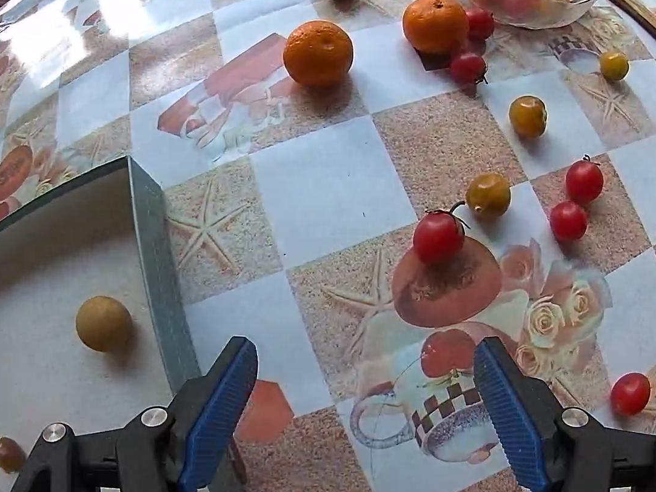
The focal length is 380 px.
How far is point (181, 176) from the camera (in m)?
0.177
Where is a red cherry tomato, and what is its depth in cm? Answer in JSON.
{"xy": [437, 241], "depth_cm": 15.4}
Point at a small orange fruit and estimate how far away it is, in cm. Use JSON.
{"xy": [319, 52], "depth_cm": 16.6}
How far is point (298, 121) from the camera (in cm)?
18.7
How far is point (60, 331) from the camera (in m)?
0.149
